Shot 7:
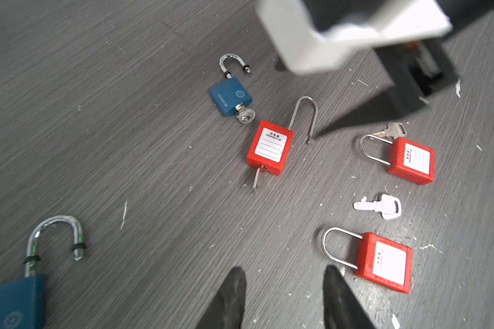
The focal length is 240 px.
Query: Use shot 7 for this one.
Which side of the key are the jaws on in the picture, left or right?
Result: left
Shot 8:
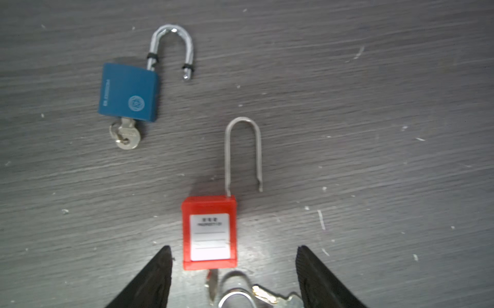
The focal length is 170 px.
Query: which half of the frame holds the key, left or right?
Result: left
